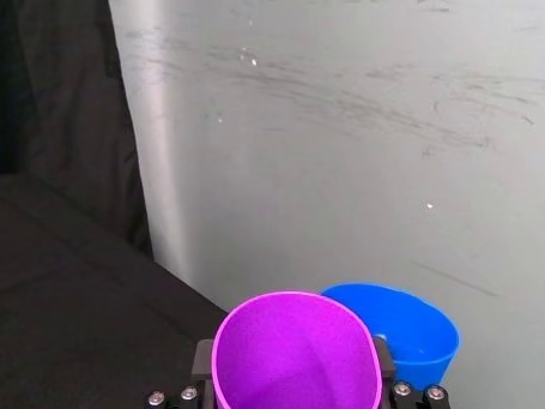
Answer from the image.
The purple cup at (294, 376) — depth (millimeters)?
The depth is 173 millimeters.

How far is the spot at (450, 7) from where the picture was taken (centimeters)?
I'd say 51.3 centimeters.

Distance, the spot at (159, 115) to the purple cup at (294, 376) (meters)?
0.858 meters or so.

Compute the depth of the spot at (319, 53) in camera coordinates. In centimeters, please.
It's about 64.6 centimeters away.

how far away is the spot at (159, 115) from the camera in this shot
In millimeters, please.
960 millimeters.

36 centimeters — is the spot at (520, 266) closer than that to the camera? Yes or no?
no

